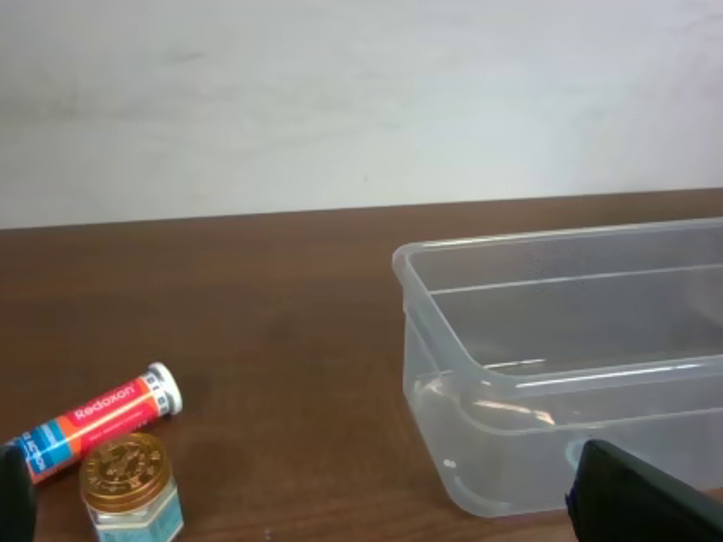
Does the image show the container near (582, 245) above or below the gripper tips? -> Above
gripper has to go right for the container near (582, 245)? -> Yes
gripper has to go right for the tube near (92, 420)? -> No
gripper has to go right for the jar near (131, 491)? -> No
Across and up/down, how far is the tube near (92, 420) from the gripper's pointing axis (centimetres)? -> Left 12.0 cm, then down 13.6 cm
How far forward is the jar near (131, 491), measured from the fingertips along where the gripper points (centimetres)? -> 10.5 cm
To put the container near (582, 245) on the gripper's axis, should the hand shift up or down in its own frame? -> Down
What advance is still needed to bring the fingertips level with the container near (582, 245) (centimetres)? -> 24.7 cm
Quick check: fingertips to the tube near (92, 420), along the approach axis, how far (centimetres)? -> 17.2 cm
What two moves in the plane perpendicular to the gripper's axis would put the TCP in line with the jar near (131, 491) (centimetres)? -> Left 7.6 cm, then down 11.8 cm
